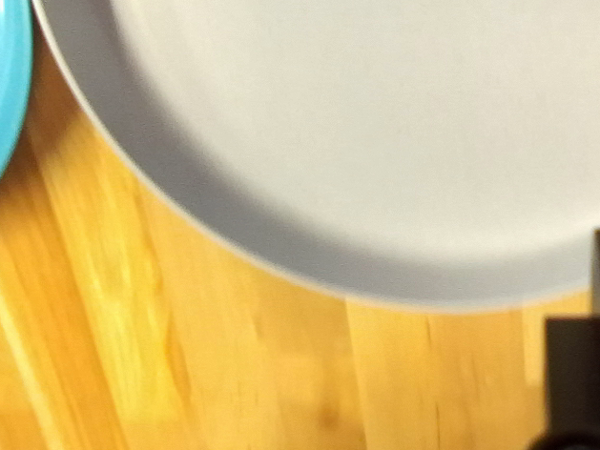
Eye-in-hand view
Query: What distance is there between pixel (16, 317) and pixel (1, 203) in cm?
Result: 5.3 centimetres.
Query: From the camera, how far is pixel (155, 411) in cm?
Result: 45.6 centimetres.
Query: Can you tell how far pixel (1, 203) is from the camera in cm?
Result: 41.3 centimetres.
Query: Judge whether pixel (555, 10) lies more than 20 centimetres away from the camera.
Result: Yes.
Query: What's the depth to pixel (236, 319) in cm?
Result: 42.3 centimetres.
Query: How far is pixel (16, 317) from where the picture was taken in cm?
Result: 44.1 centimetres.
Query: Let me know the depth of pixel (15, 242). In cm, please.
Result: 42.2 centimetres.
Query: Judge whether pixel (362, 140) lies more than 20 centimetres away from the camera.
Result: Yes.
